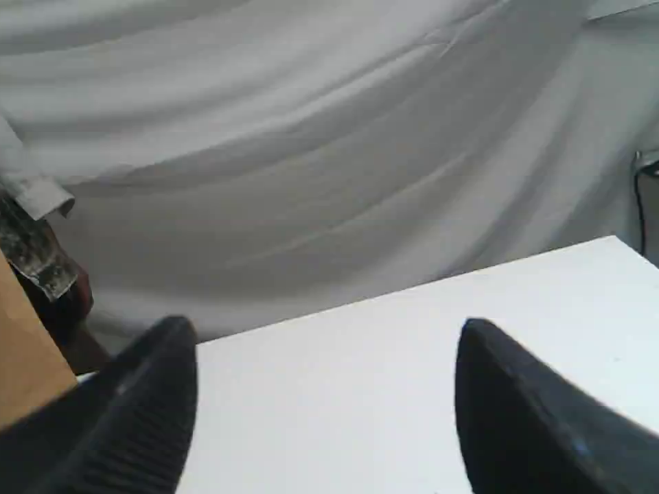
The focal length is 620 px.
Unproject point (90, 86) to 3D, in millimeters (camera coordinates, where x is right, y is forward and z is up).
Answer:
(-415, 1074, 279)

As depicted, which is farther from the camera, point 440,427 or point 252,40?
point 252,40

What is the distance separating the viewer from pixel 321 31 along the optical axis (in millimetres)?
1076

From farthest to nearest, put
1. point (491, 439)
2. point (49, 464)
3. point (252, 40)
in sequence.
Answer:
point (252, 40)
point (491, 439)
point (49, 464)

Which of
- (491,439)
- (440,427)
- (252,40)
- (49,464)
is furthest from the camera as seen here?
(252,40)

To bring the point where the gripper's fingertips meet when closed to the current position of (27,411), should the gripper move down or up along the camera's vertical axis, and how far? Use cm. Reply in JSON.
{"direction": "down", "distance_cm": 7.4}

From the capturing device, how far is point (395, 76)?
3.621ft

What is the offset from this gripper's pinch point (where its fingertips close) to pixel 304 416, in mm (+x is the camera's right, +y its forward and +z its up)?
(-21, 415, -120)

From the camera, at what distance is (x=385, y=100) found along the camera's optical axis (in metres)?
1.125

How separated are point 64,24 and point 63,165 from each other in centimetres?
23.9

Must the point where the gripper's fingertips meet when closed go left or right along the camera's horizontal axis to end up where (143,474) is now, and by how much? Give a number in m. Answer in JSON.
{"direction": "left", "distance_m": 0.026}

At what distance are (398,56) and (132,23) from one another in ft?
1.519

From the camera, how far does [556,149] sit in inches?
50.40

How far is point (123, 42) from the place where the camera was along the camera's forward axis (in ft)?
3.487

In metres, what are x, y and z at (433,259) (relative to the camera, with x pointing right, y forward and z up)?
(0.219, 1.317, -0.026)

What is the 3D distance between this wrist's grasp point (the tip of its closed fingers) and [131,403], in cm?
4.5

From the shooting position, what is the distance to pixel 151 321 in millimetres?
1278

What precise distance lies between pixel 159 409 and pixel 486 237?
1279 mm

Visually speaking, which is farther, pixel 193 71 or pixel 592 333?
pixel 193 71

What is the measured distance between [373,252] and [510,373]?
3.897 ft

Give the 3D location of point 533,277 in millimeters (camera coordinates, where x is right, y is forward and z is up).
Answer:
(208, 646, -31)

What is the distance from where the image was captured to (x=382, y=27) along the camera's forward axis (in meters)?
1.082

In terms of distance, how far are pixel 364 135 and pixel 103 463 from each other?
1.109 m

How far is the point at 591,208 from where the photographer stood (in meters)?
1.325

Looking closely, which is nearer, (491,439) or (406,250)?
(491,439)

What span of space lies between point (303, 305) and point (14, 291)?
94.5 centimetres

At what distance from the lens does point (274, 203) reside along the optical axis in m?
1.182
